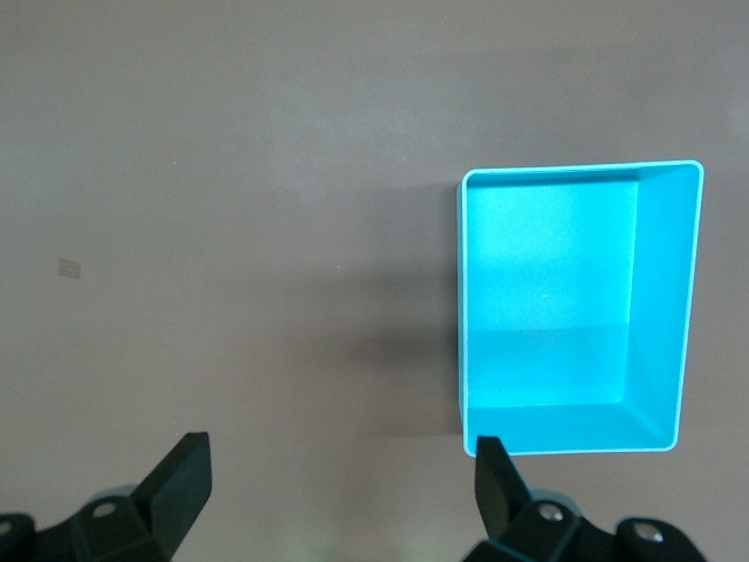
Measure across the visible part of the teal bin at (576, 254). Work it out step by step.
Real size ≈ 24.6 cm
Edge pixels: (458, 308), (689, 307)
Apparent size = √((689 − 458)² + (308 − 307)²) = 231 px
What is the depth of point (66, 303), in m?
0.594
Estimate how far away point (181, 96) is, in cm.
54.0
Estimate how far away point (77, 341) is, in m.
0.604
